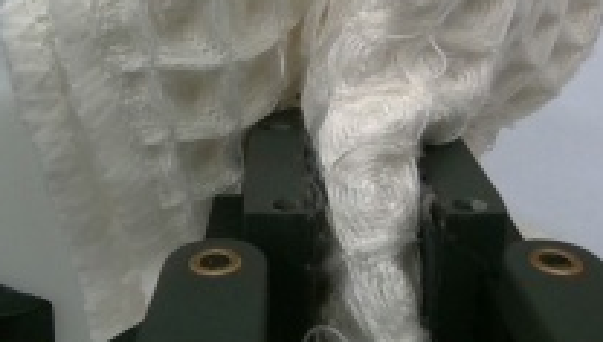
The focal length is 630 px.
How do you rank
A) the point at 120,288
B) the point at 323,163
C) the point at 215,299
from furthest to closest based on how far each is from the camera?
the point at 120,288, the point at 323,163, the point at 215,299

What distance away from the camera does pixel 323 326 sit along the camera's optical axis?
0.082 metres

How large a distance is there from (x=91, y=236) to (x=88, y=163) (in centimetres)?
1.2

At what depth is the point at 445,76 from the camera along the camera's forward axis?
9.1 centimetres

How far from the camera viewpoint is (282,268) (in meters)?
0.078

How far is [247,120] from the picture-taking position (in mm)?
96

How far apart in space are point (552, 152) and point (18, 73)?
22.5 centimetres

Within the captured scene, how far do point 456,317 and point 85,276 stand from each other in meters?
0.059

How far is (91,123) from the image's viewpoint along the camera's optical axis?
0.298 ft

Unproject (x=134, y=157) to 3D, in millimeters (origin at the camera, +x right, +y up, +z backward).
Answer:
(-25, 2, -94)

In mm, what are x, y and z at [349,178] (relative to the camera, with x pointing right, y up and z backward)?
(6, -1, -83)

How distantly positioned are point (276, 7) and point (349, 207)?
31mm

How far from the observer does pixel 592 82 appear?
28.8cm

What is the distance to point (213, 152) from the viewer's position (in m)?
0.096

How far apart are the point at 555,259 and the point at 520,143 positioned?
8.12 inches

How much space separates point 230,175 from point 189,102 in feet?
0.046

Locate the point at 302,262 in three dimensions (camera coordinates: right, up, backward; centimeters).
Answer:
(0.0, -1.1, -7.8)

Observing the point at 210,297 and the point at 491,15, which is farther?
the point at 491,15

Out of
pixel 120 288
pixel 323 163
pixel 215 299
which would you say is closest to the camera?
pixel 215 299

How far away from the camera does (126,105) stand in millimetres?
90

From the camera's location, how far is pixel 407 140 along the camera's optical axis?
0.085 meters

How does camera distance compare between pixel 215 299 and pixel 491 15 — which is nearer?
pixel 215 299

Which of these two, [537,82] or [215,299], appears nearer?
[215,299]
